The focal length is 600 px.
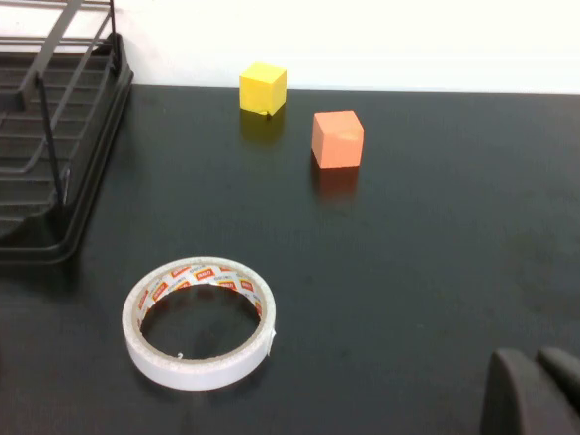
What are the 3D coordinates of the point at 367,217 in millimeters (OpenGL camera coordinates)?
(64, 0, -499)

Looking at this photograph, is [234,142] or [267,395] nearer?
[267,395]

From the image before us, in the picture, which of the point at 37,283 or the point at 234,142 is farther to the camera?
the point at 234,142

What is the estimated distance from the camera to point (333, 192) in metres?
0.52

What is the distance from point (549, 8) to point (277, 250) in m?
0.43

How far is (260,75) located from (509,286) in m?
0.31

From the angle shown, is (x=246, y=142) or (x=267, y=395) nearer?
(x=267, y=395)

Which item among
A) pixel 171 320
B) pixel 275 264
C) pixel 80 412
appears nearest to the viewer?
pixel 80 412

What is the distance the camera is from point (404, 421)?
1.156 ft

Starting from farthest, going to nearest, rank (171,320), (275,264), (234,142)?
(234,142), (275,264), (171,320)

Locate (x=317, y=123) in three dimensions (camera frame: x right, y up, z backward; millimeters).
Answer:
(25, 85, -541)

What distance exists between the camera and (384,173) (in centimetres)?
55.1

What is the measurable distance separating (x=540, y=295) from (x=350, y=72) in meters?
0.34

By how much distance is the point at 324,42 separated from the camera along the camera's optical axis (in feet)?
2.16

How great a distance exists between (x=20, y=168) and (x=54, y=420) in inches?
9.13

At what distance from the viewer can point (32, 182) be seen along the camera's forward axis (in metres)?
0.47

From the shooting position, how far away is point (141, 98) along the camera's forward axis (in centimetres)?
61.7

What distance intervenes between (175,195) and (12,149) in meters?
0.15

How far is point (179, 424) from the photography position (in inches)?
13.35

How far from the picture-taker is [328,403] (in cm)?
35.7

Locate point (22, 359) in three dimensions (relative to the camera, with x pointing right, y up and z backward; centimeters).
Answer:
(-16.2, -8.6, -36.5)

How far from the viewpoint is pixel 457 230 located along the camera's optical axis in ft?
1.62

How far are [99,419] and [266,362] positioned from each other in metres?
0.10
